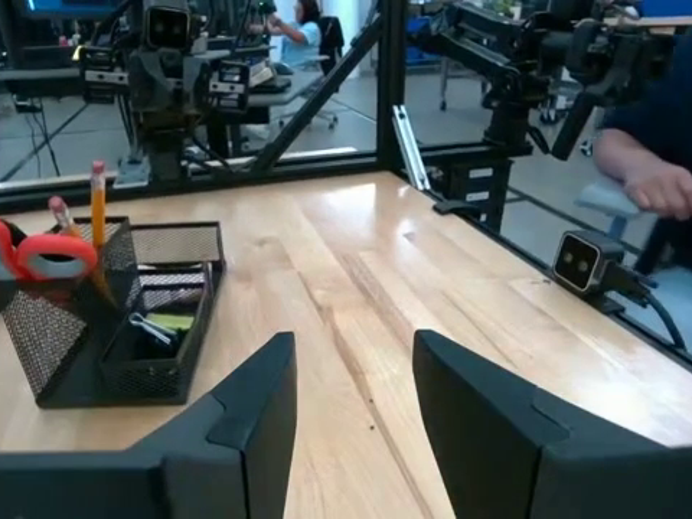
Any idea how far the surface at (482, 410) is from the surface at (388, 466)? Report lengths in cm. Taking depth into account, the surface at (482, 410) and the surface at (388, 466) are 21.1 cm apart.
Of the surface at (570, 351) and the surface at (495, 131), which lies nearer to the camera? Of the surface at (570, 351) and the surface at (495, 131), the shallower in depth is the surface at (570, 351).
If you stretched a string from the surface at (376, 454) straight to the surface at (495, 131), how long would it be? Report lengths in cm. The Euclidean distance from the surface at (376, 454) to the surface at (495, 131) measures 72.7 cm.
